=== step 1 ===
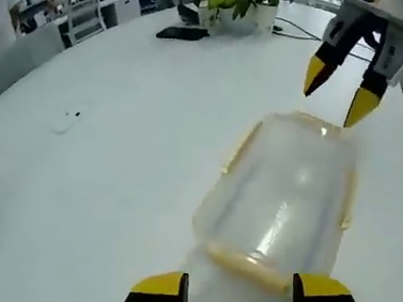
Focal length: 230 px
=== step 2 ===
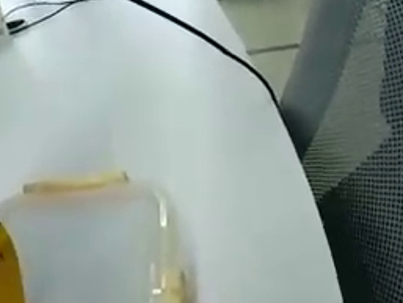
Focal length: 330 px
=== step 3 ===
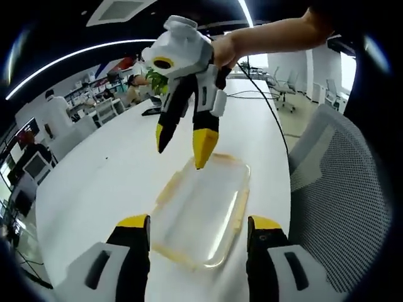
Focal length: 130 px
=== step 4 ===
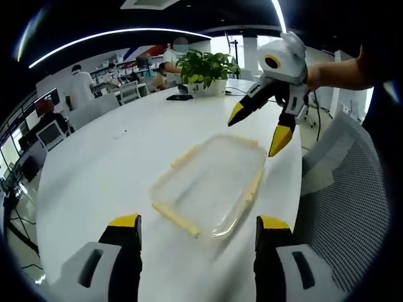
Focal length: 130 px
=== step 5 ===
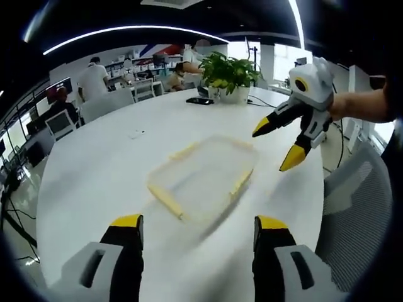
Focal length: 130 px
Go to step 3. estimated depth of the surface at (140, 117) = 29.2 inches.
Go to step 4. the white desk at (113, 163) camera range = 12.1 inches.
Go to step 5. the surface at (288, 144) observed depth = 14.7 inches.
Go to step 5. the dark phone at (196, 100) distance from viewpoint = 29.8 inches.
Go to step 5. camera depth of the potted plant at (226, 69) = 24.6 inches.
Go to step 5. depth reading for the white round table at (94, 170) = 11.2 inches.
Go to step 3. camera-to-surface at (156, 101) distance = 33.9 inches.
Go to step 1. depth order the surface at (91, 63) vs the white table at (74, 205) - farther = The surface at (91, 63).
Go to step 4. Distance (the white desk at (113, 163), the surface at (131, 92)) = 123.2 inches.
